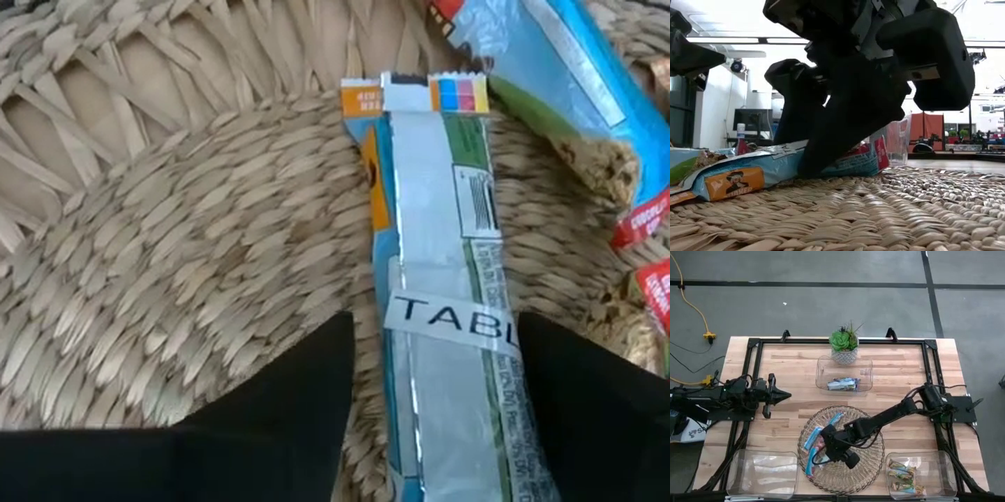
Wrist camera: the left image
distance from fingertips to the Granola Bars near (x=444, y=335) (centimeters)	1.2
